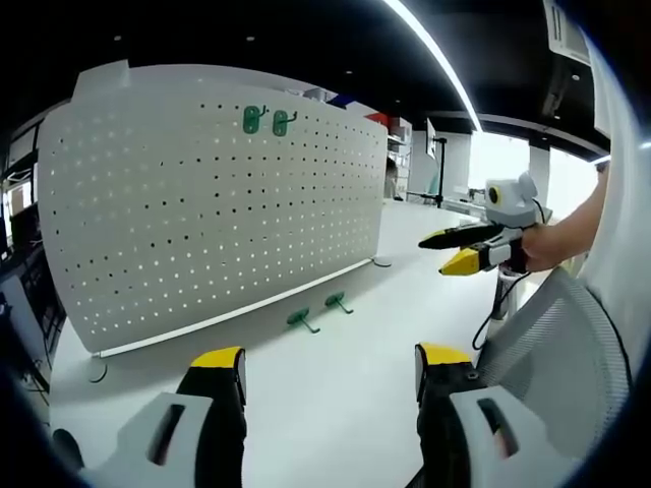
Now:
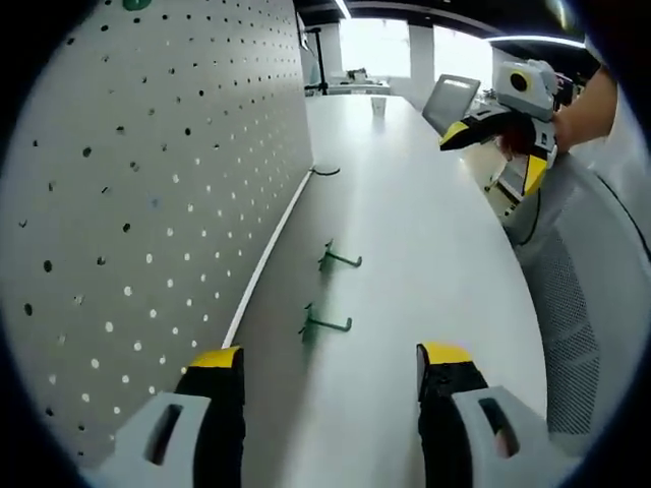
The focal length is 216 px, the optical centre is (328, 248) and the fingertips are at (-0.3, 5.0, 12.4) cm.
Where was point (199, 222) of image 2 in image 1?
[263, 248]
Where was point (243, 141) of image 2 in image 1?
[319, 219]
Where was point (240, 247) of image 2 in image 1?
[281, 273]
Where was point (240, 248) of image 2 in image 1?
[281, 273]
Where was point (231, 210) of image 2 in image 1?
[285, 253]
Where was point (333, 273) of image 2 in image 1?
[331, 310]
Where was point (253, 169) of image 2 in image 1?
[320, 238]
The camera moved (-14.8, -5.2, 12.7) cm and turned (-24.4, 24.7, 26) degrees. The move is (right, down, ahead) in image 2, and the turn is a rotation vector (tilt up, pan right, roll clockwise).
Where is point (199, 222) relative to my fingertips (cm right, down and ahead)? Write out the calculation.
In image 1: (263, 248)
Lens distortion: too large to triangulate
Estimated depth ≈ 14.7 cm
Right of the camera ≈ -10.1 cm
Down from the camera ≈ -2.1 cm
Offset = (right, down, depth) - fingertips = (-10.1, -2.1, 14.7) - (-0.3, 5.0, 12.4) = (-9.8, -7.1, 2.3) cm
If I closed now, would that point be between the fingertips? no
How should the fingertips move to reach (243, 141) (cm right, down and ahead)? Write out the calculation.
In image 1: (319, 219)
Lens distortion: too large to triangulate
Estimated depth ≈ 18.6 cm
Right of the camera ≈ -8.5 cm
Down from the camera ≈ -10.8 cm
Offset = (right, down, depth) - fingertips = (-8.5, -10.8, 18.6) - (-0.3, 5.0, 12.4) = (-8.2, -15.8, 6.2) cm
If I closed now, would that point be between the fingertips? no
